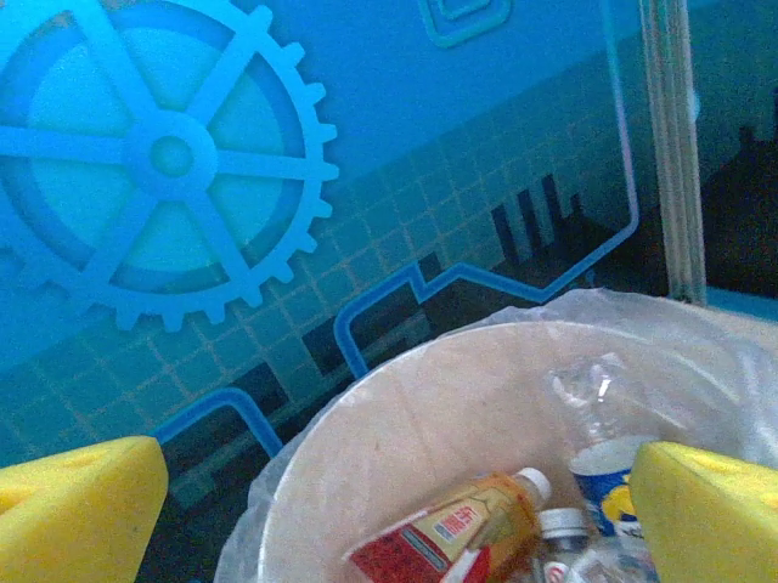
The gripper is lined up with the red bottle at (456,535) once it moves 0.040 meters right and 0.205 meters down.
Lining my fingers up with the gear motif at (158,158) takes a sideways move of 0.189 meters left.
Only counting the approach direction, the red bottle at (456,535) is forward of the fingertip plane by 0.132 meters.
Along where the gripper points, the separation between its tips and the gear motif at (158,158) is 0.308 meters.
